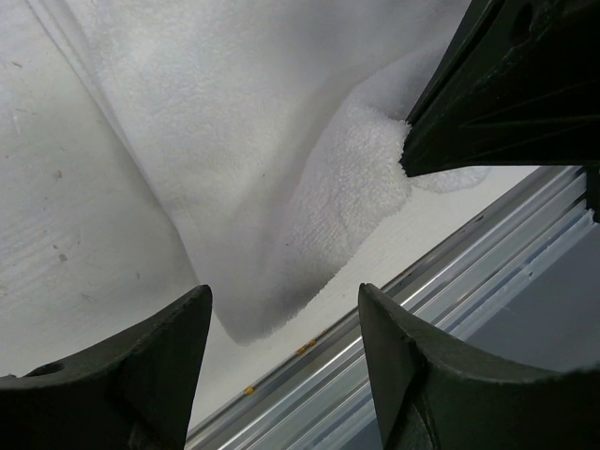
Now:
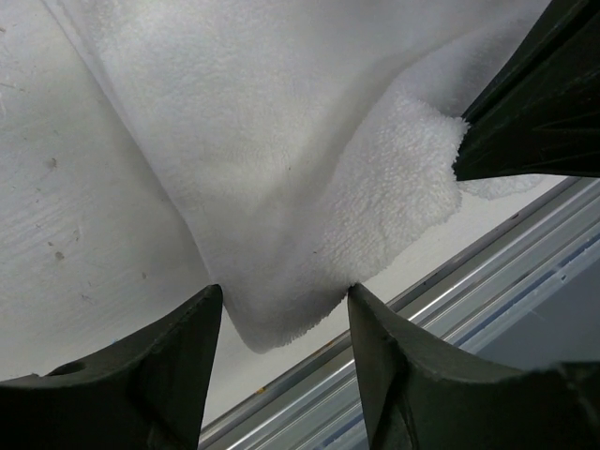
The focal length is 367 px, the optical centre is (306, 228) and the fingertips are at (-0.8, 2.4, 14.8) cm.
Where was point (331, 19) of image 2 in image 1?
[292, 48]
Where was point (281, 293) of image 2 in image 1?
[262, 283]
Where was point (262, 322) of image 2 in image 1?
[246, 317]
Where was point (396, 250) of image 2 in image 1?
[358, 238]
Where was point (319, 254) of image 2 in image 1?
[290, 246]
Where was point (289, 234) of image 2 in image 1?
[265, 233]
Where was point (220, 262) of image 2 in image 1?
[206, 261]
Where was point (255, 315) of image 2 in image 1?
[239, 310]
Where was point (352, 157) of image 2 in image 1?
[315, 161]
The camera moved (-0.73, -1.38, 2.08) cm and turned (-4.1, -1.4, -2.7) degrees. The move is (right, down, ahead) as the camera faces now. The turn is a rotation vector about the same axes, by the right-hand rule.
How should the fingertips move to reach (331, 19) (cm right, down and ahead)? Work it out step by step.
Same point in image 1: (292, 48)
Lens distortion: small
Corrected for the turn = (292, 48) rotated by (4.1, 1.4, 2.7) degrees = (310, 14)
Shift in x = 310 - 331 = -21 px
Pixels from centre = 310 - 306 = 4 px
Depth = (focal length * move right - pixels from centre * move ahead) / shift = (367 * (-0.73) - 4 * 2.08) / (-21) = (-267.91 - 8.32) / (-21) = -276.23 / (-21) = 13.2 cm
Right of the camera = (x - centre x) * depth / focal length = (331 - 306) * 13.2 / 367 = 0.9 cm
Down from the camera = (y - centre y) * depth / focal length = (19 - 228) * 13.2 / 367 = -7.5 cm
Offset = (right, down, depth) - fingertips = (0.9, -7.5, 13.2) - (-0.8, 2.4, 14.8) = (1.7, -9.9, -1.6) cm
Would closing now pinch that exact spot? no
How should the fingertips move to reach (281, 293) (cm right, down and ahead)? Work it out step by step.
Same point in image 1: (262, 283)
Lens distortion: small
Corrected for the turn = (262, 283) rotated by (4.1, 1.4, 2.7) degrees = (269, 254)
Shift in y = 254 - 293 = -39 px
Pixels from centre = 254 - 228 = 26 px
Depth = (focal length * move down - pixels from centre * move ahead) / shift = (367 * (-1.38) - 26 * 2.08) / (-39) = (-506.46 - 54.08) / (-39) = -560.54 / (-39) = 14.4 cm
Right of the camera = (x - centre x) * depth / focal length = (281 - 306) * 14.4 / 367 = -1.0 cm
Down from the camera = (y - centre y) * depth / focal length = (293 - 228) * 14.4 / 367 = 2.6 cm
Offset = (right, down, depth) - fingertips = (-1.0, 2.6, 14.4) - (-0.8, 2.4, 14.8) = (-0.2, 0.2, -0.4) cm
Would closing now pinch that exact spot? yes
